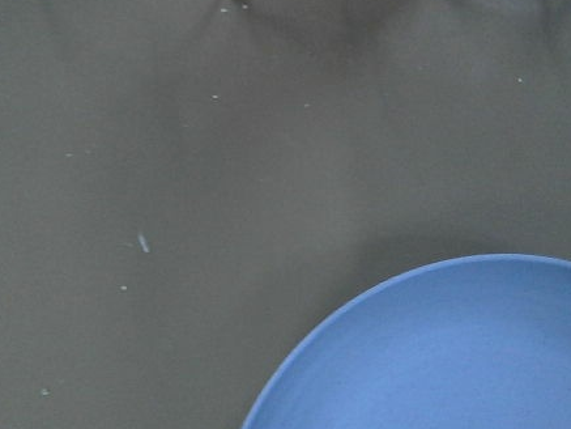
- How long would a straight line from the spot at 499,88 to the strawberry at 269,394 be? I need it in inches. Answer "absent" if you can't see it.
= absent
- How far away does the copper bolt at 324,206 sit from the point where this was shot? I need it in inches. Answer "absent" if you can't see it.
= absent
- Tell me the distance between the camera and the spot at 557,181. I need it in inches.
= 10.8
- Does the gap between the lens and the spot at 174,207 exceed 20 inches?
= no
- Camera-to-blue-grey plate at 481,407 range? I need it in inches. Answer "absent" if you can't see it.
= 10.2
